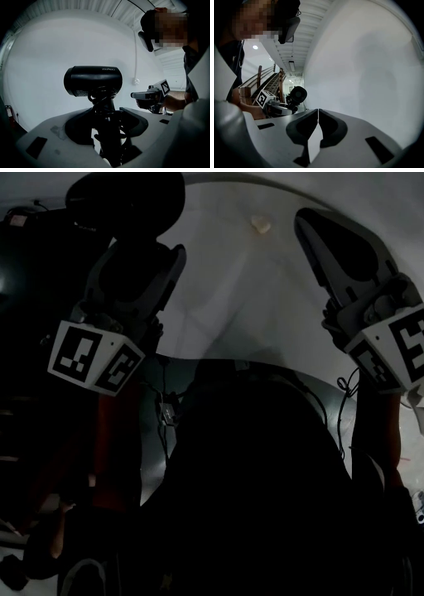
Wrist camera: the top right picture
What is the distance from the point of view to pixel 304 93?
7.77 inches
